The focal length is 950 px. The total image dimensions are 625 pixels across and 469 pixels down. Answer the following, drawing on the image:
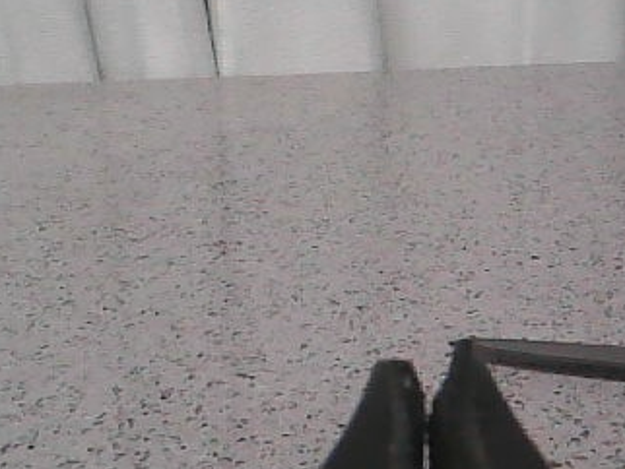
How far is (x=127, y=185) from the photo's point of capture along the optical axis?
1.489 ft

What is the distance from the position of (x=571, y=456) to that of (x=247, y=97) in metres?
0.352

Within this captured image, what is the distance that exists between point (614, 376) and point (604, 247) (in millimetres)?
88

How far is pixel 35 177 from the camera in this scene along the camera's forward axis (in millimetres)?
470

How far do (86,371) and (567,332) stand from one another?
0.154 meters

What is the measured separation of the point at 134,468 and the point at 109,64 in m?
0.380

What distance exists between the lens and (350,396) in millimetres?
291

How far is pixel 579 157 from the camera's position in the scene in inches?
17.59

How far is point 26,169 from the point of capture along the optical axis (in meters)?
0.481

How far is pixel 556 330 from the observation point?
0.314 meters

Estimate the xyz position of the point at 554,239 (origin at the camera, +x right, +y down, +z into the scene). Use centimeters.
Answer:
(9.5, 0.2, 37.2)

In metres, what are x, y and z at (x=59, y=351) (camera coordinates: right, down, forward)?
(-0.081, 0.037, 0.328)

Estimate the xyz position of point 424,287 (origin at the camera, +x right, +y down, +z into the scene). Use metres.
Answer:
(0.040, 0.019, 0.345)

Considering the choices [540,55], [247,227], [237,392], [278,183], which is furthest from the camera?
[540,55]

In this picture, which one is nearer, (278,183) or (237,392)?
(237,392)

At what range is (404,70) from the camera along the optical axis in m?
0.594

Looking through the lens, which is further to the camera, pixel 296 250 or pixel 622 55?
pixel 622 55

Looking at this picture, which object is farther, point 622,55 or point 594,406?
point 622,55

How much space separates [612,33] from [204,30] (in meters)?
0.255

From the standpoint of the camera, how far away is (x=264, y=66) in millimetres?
594

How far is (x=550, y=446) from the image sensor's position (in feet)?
0.858

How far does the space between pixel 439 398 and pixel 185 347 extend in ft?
0.749

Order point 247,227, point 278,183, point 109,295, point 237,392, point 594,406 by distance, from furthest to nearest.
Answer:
point 278,183
point 247,227
point 109,295
point 237,392
point 594,406
